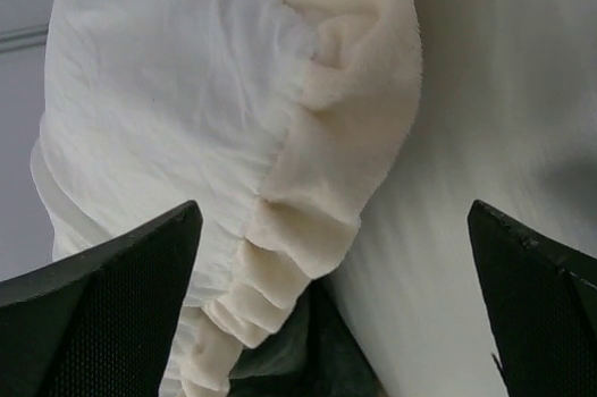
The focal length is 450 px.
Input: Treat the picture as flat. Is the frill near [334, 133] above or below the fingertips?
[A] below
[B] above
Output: [B] above
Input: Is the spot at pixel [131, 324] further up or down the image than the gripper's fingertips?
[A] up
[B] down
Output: [B] down
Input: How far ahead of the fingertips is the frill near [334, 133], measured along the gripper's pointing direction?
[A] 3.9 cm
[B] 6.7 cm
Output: [A] 3.9 cm
